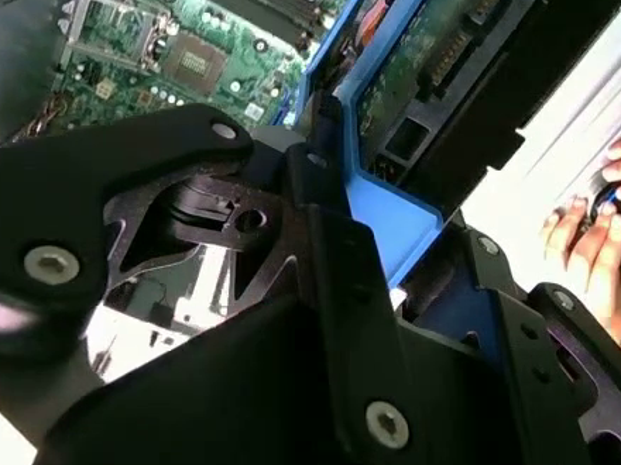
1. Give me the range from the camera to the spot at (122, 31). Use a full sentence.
The spot at (122, 31) sits 0.415 metres from the camera.
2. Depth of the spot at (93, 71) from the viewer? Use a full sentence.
The estimated depth of the spot at (93, 71) from the camera is 0.432 metres.
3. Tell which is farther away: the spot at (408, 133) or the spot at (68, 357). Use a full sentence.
Between the spot at (408, 133) and the spot at (68, 357), the more distant from the lens is the spot at (408, 133).
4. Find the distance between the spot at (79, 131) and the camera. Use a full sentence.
Along the camera's viewing axis, the spot at (79, 131) is 0.090 metres out.
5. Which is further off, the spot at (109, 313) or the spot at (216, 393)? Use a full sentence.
In terms of distance to the camera, between the spot at (109, 313) and the spot at (216, 393) the larger belongs to the spot at (109, 313).
